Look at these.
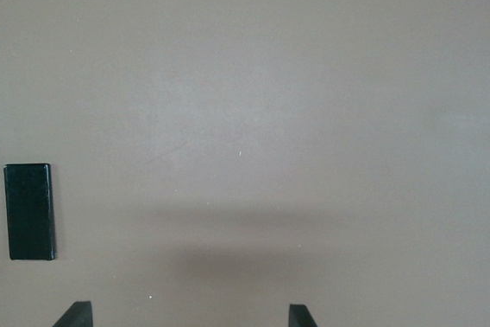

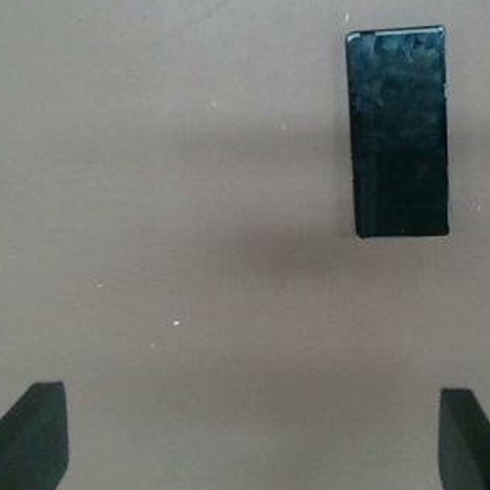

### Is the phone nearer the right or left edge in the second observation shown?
Right

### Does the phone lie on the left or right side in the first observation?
Left

